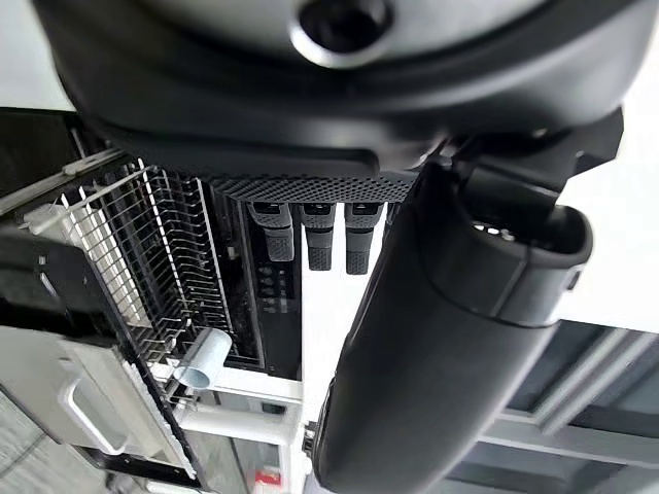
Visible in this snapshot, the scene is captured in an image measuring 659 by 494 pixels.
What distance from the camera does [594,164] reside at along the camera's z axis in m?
0.06

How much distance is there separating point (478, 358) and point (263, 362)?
0.79 meters

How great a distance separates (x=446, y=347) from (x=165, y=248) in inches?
26.75

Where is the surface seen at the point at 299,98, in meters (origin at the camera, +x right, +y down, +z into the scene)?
(-0.007, -0.026, 0.051)

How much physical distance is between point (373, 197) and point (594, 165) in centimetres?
5.8

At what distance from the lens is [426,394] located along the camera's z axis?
0.243 feet

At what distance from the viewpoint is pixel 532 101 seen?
0.05 metres

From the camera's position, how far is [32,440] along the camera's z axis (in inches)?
31.31

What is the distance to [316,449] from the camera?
10.5cm

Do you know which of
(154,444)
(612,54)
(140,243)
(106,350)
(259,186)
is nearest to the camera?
(612,54)

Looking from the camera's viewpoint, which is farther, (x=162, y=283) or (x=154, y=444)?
(x=162, y=283)

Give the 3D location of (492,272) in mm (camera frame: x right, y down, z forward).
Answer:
(27, 2, 57)

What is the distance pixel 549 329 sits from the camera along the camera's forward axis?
65 mm

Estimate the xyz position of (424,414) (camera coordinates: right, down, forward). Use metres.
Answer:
(0.020, 0.038, 0.077)

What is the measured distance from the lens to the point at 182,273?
2.174 ft

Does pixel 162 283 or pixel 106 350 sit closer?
pixel 106 350

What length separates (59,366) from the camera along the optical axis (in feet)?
1.20

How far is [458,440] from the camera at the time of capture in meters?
0.08

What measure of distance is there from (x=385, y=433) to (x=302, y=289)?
0.51m

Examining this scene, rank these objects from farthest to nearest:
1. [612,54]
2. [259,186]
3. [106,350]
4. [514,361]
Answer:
[106,350] > [259,186] > [514,361] > [612,54]

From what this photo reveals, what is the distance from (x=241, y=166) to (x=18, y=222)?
377 mm

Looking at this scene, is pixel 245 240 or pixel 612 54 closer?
pixel 612 54

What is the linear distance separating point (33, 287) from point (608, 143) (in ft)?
1.44
